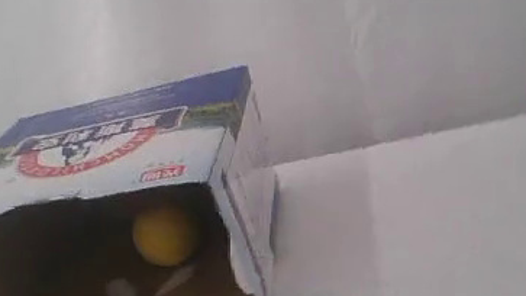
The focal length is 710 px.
<question>open gripper how much for the yellow tennis ball in mm?</question>
<answer>57</answer>
<question>Give me the direct distance from the box located at (22, 244) to the yellow tennis ball located at (163, 229). Measure in mm.</question>
<answer>138</answer>
<question>depth from camera for the box located at (22, 244)
Measure in mm.</question>
<answer>661</answer>
